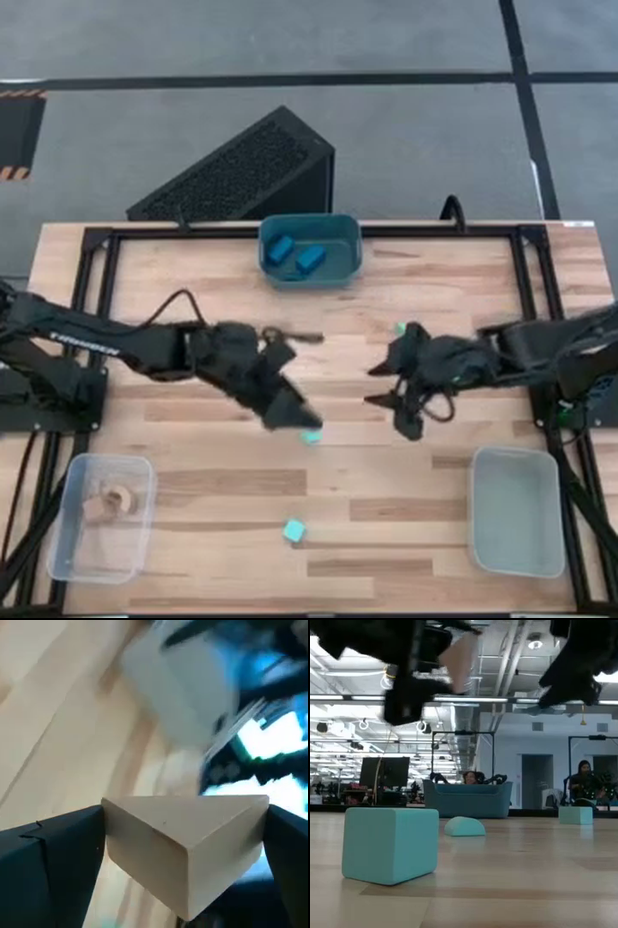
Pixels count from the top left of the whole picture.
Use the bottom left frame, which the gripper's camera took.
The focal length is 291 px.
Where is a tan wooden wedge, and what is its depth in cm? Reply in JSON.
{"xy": [185, 839], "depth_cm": 8.1}
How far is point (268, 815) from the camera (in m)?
0.098
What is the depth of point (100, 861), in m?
0.098
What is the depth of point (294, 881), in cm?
8.2
